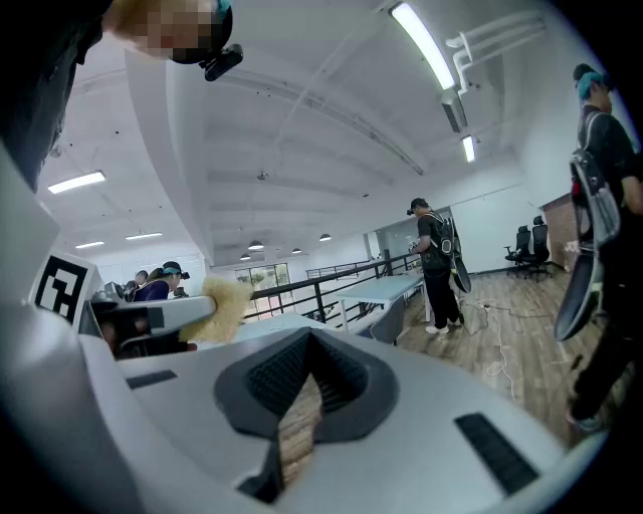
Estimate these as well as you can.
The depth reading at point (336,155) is 10.3ft.
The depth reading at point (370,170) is 13.0ft.
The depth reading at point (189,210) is 5.3ft.
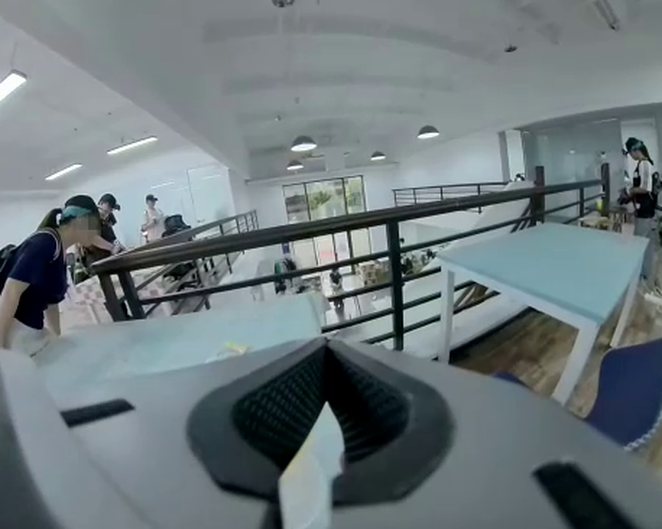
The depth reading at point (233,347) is 1.9ft.
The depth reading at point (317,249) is 24.9ft.
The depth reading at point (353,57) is 8.8ft.
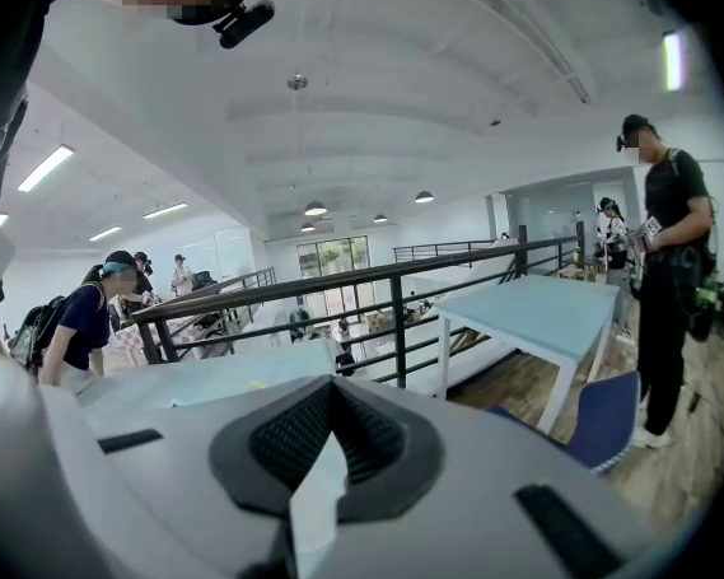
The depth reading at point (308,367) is 2.1ft.
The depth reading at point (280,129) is 8.3ft.
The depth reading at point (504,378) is 4.4ft.
